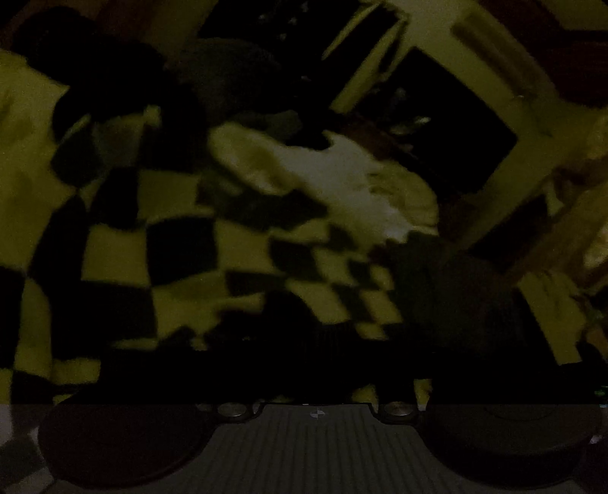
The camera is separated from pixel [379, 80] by 1.67 metres.
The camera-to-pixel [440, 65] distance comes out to 1.52 metres.
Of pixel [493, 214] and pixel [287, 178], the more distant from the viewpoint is pixel [493, 214].
